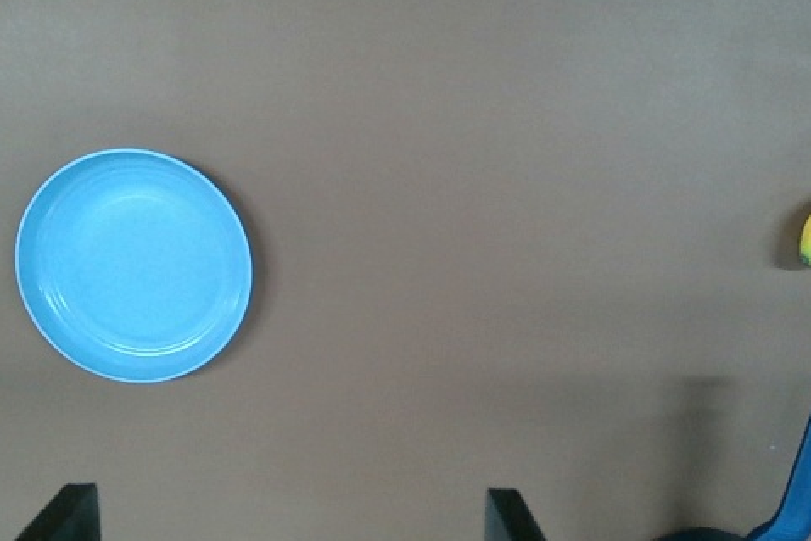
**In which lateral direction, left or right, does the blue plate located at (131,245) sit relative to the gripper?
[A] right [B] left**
[B]

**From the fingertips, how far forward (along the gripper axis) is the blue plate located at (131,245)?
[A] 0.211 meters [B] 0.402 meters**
[B]

